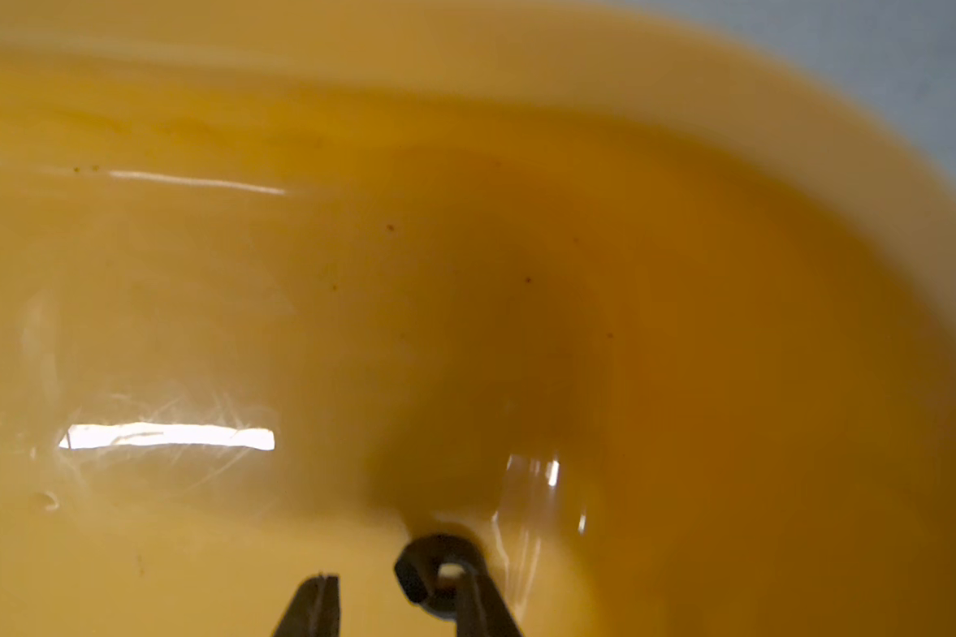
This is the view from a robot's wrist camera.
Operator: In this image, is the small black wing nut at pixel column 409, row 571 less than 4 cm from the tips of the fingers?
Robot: Yes.
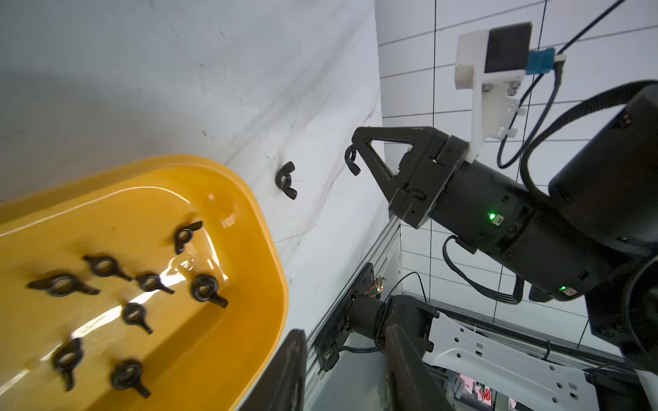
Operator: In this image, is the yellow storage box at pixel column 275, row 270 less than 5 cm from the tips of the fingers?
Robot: No.
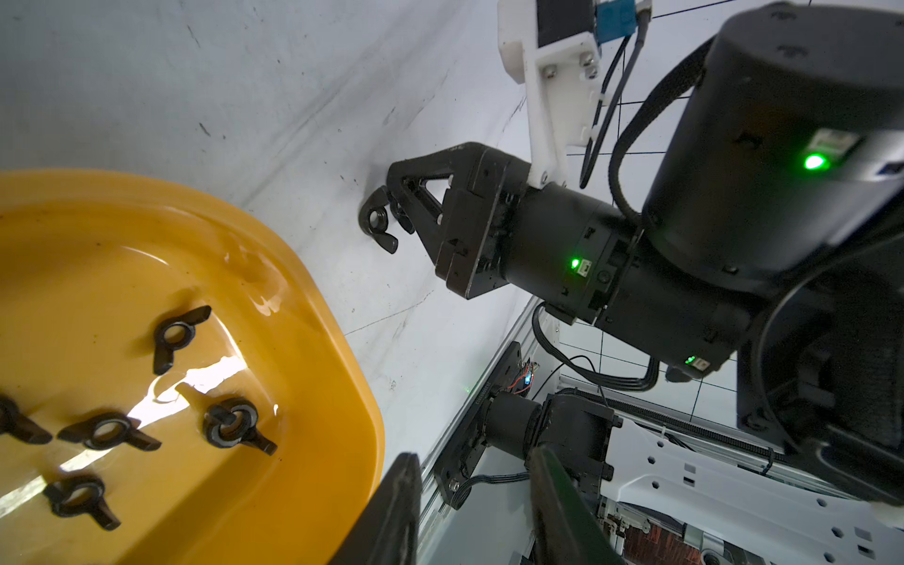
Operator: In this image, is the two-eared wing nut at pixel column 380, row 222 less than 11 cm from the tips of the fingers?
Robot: No.
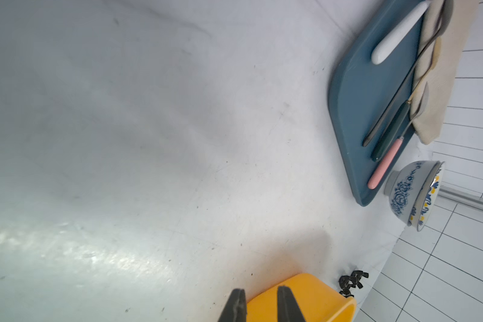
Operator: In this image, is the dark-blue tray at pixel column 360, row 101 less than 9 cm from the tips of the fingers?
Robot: No.
